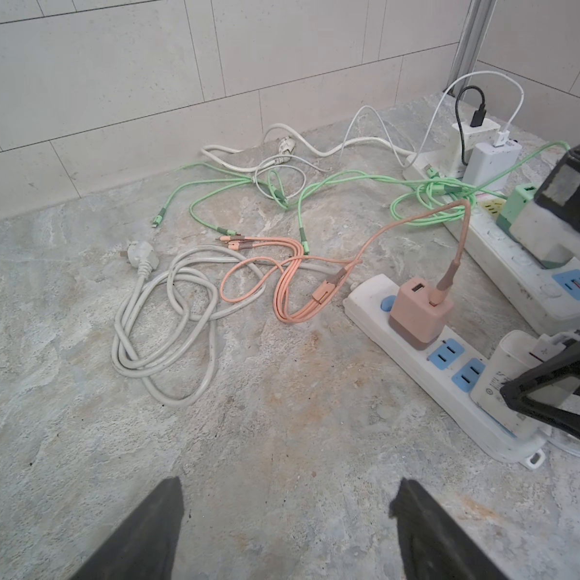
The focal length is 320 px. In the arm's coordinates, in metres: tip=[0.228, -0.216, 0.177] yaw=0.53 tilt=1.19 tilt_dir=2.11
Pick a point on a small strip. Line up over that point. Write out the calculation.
Small strip: at (365, 300)
Where the gripper would land: (295, 555)
Gap right in the image ≈ 0.074 m
Gap up in the image ≈ 0.193 m
Image right, in the arm's axes = (cos(yaw), sin(yaw)) = (cos(0.53), sin(0.53)) = (0.863, 0.506)
Image up, in the arm's axes = (-sin(yaw), cos(yaw)) = (-0.506, 0.863)
Move = gap right × image right + gap up × image up = 0.074 × (0.863, 0.506) + 0.193 × (-0.506, 0.863) = (-0.034, 0.204) m
New position = tip + move = (0.228, -0.216) + (-0.034, 0.204) = (0.194, -0.012) m
Distance to move = √((-0.034)² + 0.204²) = 0.207 m
Lined up before the move (within 0.02 m)? 0.207 ≥ 0.02, so no
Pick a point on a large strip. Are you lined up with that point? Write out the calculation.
Large strip: at (506, 272)
Where the gripper would land: (295, 555)
Gap right in the image ≈ 0.228 m
Gap up in the image ≈ 0.222 m
Image right, in the arm's axes = (cos(yaw), sin(yaw)) = (cos(0.53), sin(0.53)) = (0.863, 0.506)
Image up, in the arm's axes = (-sin(yaw), cos(yaw)) = (-0.506, 0.863)
Move = gap right × image right + gap up × image up = 0.228 × (0.863, 0.506) + 0.222 × (-0.506, 0.863) = (0.084, 0.307) m
New position = tip + move = (0.228, -0.216) + (0.084, 0.307) = (0.312, 0.091) m
Distance to move = √(0.084² + 0.307²) = 0.318 m
Lined up (within 0.02 m)? 0.318 ≥ 0.02, so no
